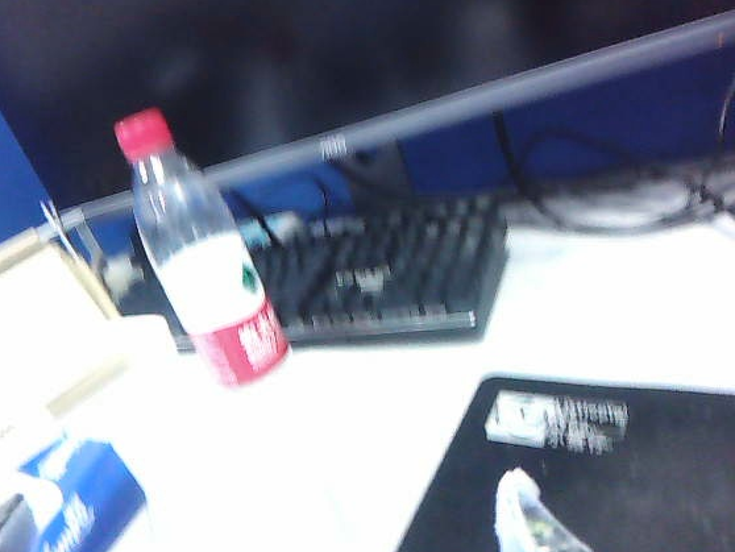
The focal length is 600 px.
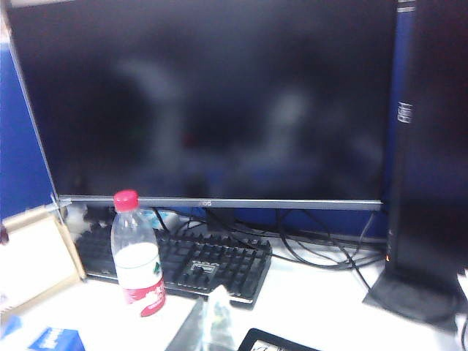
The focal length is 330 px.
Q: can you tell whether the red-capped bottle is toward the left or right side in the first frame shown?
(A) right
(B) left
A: (B) left
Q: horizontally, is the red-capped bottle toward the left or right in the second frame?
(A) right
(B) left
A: (B) left
